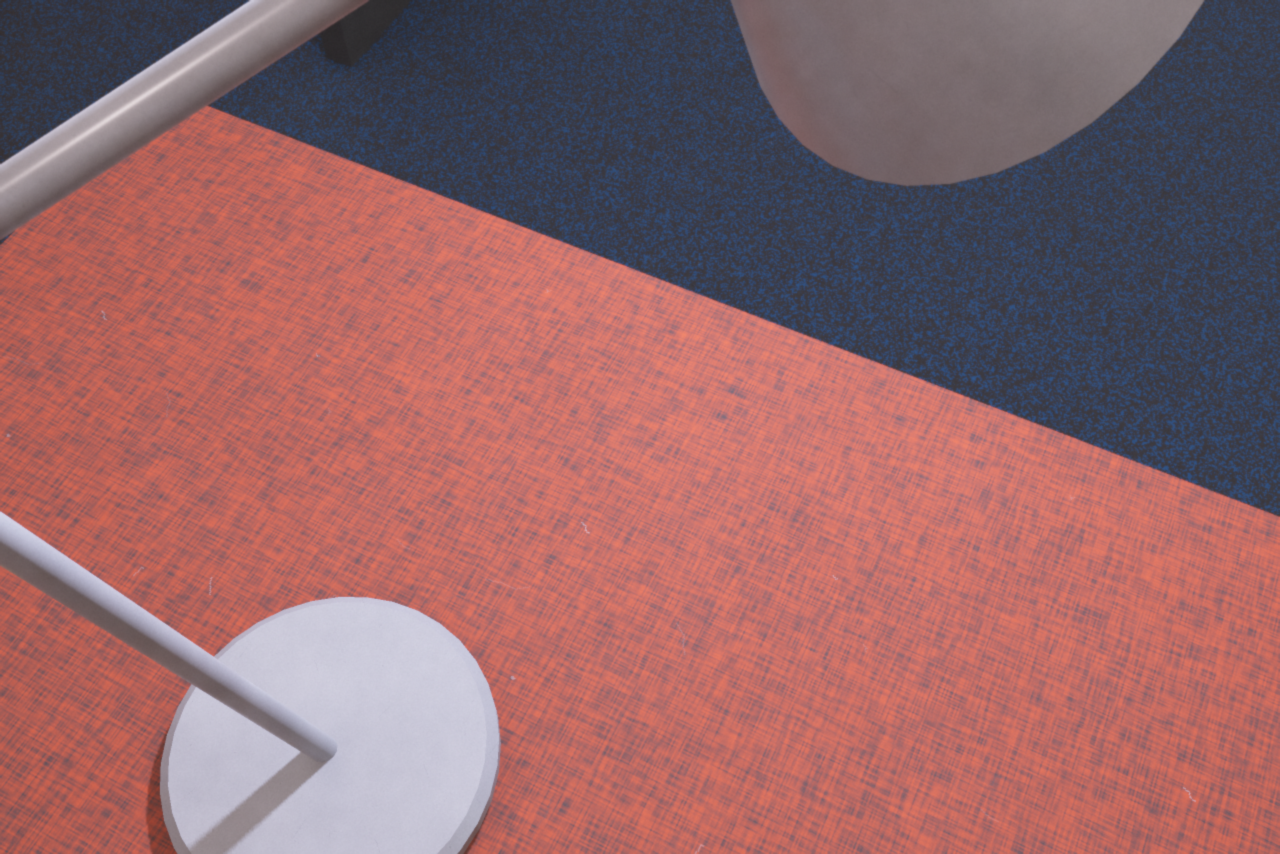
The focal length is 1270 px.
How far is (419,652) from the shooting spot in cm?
57.4

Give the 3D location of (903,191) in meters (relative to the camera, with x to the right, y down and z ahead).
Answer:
(0.363, -0.325, 1.748)

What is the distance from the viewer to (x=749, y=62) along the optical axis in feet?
6.19

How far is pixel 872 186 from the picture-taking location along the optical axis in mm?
1753

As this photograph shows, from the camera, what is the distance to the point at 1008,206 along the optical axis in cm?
173.4

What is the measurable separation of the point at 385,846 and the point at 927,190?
1413 millimetres

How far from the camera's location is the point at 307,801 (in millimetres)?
538

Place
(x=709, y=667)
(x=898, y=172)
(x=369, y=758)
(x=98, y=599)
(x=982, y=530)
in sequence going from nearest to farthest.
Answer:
(x=898, y=172), (x=98, y=599), (x=369, y=758), (x=709, y=667), (x=982, y=530)

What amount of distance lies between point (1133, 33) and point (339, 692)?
42.8 cm

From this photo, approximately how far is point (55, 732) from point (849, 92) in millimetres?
469

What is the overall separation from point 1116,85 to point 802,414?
39.3cm

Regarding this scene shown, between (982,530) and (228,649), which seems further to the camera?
(982,530)

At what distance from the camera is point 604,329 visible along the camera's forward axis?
0.69 m

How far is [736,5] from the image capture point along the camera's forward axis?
1.021 ft

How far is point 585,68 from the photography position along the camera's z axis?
1880 mm

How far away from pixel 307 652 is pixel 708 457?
8.61 inches

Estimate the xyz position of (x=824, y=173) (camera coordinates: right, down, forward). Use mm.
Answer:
(257, -353, 1766)

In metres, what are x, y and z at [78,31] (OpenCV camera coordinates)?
(-0.852, -0.600, 1.922)

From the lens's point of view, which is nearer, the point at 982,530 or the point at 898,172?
the point at 898,172

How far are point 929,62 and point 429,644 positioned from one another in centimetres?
38.1

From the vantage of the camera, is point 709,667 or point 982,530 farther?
point 982,530

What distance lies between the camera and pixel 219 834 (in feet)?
1.74

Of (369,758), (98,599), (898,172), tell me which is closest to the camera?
(898,172)
